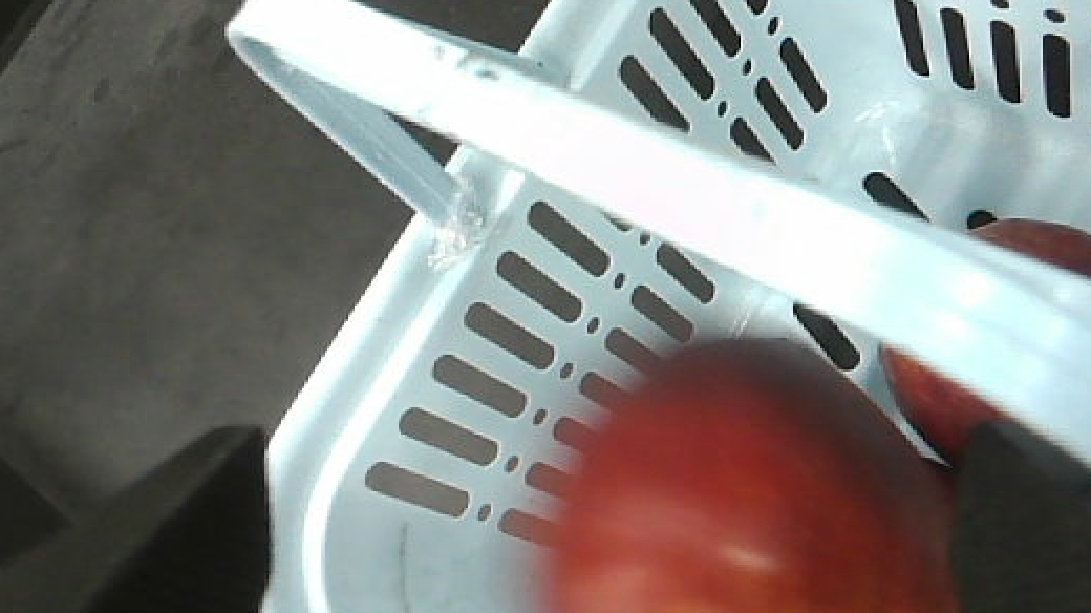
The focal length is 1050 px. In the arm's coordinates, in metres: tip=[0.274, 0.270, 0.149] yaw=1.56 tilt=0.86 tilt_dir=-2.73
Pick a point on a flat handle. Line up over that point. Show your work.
Flat handle: pixel (785, 255)
Going straight down, the gripper lands at: (777, 567)
Gap right in the picture ≈ 0.020 m
Gap up in the picture ≈ 0.028 m
Picture right, in the arm's axes = (cos(yaw), sin(yaw)) = (cos(1.56), sin(1.56)) = (0.011, 1.000)
Picture up, in the arm's axes = (-sin(yaw), cos(yaw)) = (-1.000, 0.011)
Move = gap right × picture right + gap up × picture up = 0.020 × (0.011, 1.000) + 0.028 × (-1.000, 0.011) = (-0.028, 0.020) m
Goal = tip + move = (0.274, 0.270) + (-0.028, 0.020) = (0.246, 0.290) m
Distance to move = √((-0.028)² + 0.020²) = 0.034 m
Lined up before moving (within 0.02 m)? 0.034 ≥ 0.02, so no
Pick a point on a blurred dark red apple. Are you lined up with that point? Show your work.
Blurred dark red apple: pixel (754, 578)
Going straight down, the gripper lands at: (777, 567)
Gap right in the picture ≈ -0.004 m
Gap up in the picture ≈ -0.002 m
Picture right, in the arm's axes = (cos(yaw), sin(yaw)) = (cos(1.56), sin(1.56)) = (0.011, 1.000)
Picture up, in the arm's axes = (-sin(yaw), cos(yaw)) = (-1.000, 0.011)
Move = gap right × picture right + gap up × picture up = -0.004 × (0.011, 1.000) + (-0.002) × (-1.000, 0.011) = (0.002, -0.004) m
Goal = tip + move = (0.274, 0.270) + (0.002, -0.004) = (0.276, 0.266) m
Distance to move = √(0.002² + (-0.004)²) = 0.004 m
Lined up (within 0.02 m)? 0.004 < 0.02, so yes
